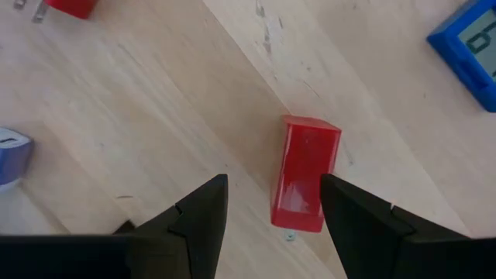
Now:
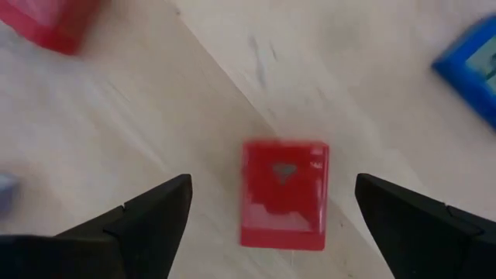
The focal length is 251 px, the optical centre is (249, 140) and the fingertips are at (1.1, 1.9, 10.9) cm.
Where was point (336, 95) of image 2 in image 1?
[338, 64]
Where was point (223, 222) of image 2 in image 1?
[240, 192]
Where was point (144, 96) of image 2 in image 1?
[157, 62]
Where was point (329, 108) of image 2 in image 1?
[332, 77]
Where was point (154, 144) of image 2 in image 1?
[169, 112]
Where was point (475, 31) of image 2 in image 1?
[470, 6]
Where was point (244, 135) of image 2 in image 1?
[252, 103]
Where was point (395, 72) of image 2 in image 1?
[393, 43]
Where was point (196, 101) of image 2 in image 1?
[207, 69]
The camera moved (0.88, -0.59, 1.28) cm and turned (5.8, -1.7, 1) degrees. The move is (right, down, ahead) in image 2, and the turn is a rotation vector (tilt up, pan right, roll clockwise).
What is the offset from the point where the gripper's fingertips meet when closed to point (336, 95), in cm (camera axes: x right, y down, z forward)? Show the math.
Match in image 1: (338, 64)
Lens distortion: small
Without the rotation = (338, 64) rotated by (-5.8, 1.7, -1) degrees = (343, 89)
Shift in x = 343 − 336 = 7 px, too small to triangulate
Depth by eye ≈ 14.5 cm
Right of the camera = (x − centre x) × depth / focal length = (336 − 249) × 14.5 / 251 = 5.0 cm
Down from the camera = (y − centre y) × depth / focal length = (95 − 140) × 14.5 / 251 = -2.6 cm
From the fingertips = (right, down, depth) − fingertips = (5.0, -2.6, 14.5) − (1.1, 1.9, 10.9) = (3.9, -4.5, 3.6) cm
If I closed now, would that point be between the fingertips? no
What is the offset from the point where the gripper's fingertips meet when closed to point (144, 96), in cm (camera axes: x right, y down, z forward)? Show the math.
Match in image 1: (157, 62)
Lens distortion: small
Without the rotation = (157, 62) rotated by (-5.8, 1.7, -1) degrees = (166, 91)
Shift in x = 166 − 144 = 22 px
Pixels from centre = 166 − 249 = -83 px
Depth = (focal length × move right − pixels from centre × move ahead) / shift = (251 × 0.88 − (-83) × 1.28) / 22 = (220.88 − (-106.24)) / 22 = 327.12 / 22 = 14.9 cm
Right of the camera = (x − centre x) × depth / focal length = (144 − 249) × 14.9 / 251 = -6.2 cm
Down from the camera = (y − centre y) × depth / focal length = (96 − 140) × 14.9 / 251 = -2.6 cm
From the fingertips = (right, down, depth) − fingertips = (-6.2, -2.6, 14.9) − (1.1, 1.9, 10.9) = (-7.3, -4.5, 4.0) cm
If I closed now, would that point be between the fingertips? no
